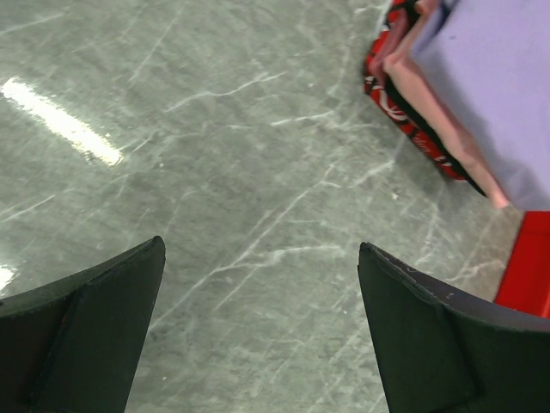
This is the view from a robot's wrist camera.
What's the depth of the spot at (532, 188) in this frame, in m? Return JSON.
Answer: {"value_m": 0.36}
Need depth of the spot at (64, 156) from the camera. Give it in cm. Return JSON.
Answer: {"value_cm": 24}
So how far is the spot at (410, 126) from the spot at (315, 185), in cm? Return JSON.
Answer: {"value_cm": 15}
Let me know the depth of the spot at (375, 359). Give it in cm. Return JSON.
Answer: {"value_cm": 42}
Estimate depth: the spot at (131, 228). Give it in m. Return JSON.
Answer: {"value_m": 0.27}
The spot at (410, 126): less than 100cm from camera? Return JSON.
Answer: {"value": true}
